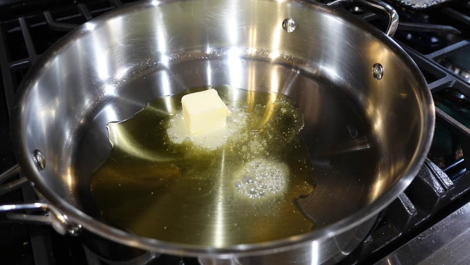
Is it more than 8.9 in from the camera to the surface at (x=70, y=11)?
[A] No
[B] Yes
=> [B]
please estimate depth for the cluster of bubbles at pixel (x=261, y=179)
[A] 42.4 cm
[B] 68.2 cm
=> [A]
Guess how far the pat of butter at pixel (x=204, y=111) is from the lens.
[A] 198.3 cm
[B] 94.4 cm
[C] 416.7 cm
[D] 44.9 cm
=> [D]
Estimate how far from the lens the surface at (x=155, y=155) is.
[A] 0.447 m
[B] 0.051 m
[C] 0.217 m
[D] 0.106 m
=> [A]
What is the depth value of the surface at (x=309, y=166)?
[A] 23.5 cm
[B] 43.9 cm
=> [B]
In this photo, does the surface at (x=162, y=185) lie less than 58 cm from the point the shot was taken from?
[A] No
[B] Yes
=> [B]
